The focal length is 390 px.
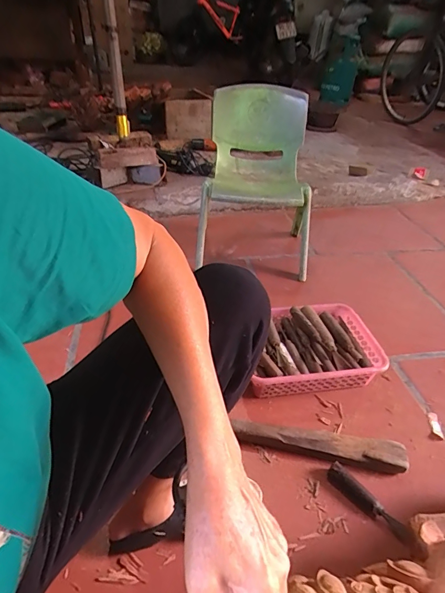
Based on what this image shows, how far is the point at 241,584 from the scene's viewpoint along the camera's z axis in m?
0.26

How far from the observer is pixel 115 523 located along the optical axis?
0.56 metres

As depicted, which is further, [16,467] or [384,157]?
[384,157]

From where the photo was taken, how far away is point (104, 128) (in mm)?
2126

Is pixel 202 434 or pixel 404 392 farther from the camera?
pixel 404 392

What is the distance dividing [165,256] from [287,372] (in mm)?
532

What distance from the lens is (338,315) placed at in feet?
3.21

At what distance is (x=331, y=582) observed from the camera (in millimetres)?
406

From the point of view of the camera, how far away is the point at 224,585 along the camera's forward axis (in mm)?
262

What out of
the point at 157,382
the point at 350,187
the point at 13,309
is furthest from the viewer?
the point at 350,187

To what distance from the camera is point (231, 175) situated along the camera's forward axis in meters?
1.23

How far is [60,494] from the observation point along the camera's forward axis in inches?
15.52

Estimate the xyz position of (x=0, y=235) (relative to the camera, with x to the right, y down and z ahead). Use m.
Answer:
(-0.125, -0.034, 0.218)

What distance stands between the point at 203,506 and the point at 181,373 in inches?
3.93

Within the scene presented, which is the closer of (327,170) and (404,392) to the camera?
(404,392)

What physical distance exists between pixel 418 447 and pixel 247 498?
611 millimetres

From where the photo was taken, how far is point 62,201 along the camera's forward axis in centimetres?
25.3

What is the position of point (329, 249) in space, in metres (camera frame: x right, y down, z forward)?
(0.398, -0.175, 1.438)

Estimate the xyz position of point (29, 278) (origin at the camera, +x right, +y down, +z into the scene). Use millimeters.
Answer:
(-127, -12, 254)

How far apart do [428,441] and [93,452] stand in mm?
670

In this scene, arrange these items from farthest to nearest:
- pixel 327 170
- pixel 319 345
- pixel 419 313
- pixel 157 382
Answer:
pixel 327 170 > pixel 419 313 > pixel 319 345 > pixel 157 382

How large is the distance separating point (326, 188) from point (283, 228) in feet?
1.01

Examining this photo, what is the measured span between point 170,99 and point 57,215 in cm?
197.0
